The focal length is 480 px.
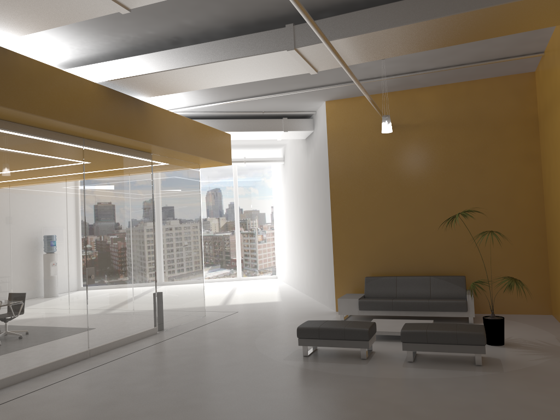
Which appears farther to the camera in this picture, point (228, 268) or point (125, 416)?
point (228, 268)

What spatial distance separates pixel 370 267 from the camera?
32.9 ft

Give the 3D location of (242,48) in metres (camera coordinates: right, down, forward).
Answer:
(-0.49, -2.10, 6.32)

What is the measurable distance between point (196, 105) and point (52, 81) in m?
4.33

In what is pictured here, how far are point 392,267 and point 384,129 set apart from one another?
3.25 metres

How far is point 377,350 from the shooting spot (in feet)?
22.5

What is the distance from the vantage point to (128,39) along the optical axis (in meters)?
6.74

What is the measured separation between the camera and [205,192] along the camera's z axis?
18.0 metres

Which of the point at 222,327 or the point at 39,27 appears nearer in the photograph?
the point at 39,27

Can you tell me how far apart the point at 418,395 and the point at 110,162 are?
5.76m

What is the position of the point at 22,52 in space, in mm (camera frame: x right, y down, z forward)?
(-3748, -2286, 7050)

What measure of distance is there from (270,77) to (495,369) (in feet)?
16.1

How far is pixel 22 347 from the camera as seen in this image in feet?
20.1

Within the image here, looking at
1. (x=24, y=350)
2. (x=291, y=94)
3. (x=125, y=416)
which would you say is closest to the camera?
(x=125, y=416)

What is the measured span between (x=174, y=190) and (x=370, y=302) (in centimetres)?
434

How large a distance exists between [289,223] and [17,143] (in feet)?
32.5

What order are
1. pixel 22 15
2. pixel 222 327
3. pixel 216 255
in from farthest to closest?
pixel 216 255 → pixel 222 327 → pixel 22 15

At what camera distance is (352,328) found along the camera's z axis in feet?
21.2

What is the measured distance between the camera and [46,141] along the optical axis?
6.69 metres

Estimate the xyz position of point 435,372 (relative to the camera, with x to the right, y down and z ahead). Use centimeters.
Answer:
(182, 191, 569)

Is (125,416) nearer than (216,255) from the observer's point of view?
Yes

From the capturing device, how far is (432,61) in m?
8.23

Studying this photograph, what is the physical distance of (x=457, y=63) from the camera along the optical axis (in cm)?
837
